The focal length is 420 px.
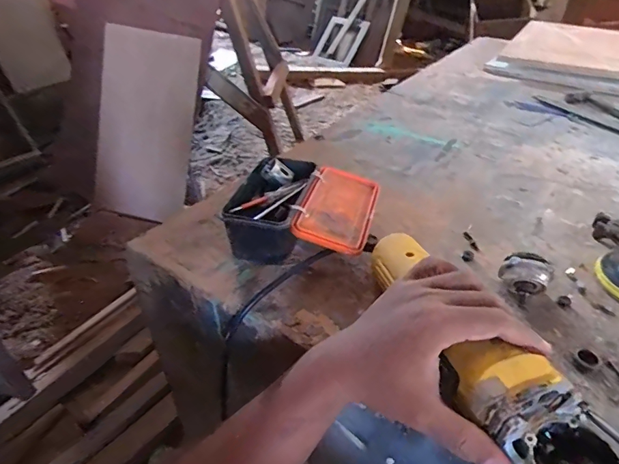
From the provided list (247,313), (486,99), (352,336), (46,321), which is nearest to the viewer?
(352,336)

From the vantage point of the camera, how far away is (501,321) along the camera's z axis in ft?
0.962

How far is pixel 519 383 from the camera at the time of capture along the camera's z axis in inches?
10.68

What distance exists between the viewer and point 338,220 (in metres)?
0.467

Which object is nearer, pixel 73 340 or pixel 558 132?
pixel 558 132

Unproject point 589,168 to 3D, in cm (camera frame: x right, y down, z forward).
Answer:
(46.1, -10.4, 65.8)

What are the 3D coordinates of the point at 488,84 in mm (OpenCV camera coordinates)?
(446, -365, 1009)

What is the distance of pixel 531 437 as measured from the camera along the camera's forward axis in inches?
10.09

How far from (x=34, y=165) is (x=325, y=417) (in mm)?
2109

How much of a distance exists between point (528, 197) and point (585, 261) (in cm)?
14.0

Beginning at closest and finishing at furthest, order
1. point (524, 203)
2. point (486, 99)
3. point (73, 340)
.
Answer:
1. point (524, 203)
2. point (486, 99)
3. point (73, 340)

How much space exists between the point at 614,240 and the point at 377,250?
0.317 m

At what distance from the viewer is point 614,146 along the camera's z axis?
0.730 m

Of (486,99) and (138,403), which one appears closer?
(486,99)

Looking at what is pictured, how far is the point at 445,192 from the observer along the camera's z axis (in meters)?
0.597

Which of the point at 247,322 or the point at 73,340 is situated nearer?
the point at 247,322

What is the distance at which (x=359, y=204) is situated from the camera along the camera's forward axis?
503 millimetres

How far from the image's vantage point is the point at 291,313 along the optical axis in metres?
0.417

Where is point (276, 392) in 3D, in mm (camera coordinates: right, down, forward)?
(-26, 132, 344)

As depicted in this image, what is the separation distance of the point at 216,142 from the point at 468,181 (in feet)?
7.073

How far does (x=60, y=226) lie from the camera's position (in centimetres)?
196.7

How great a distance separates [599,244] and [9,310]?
1722 millimetres

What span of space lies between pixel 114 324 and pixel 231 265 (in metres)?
0.963
